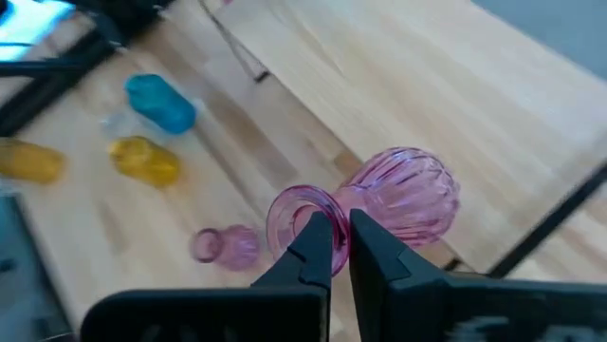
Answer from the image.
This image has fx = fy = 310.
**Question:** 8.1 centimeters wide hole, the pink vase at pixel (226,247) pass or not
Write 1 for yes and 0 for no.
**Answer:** 1

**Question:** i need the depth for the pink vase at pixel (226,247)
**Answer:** 361 millimeters

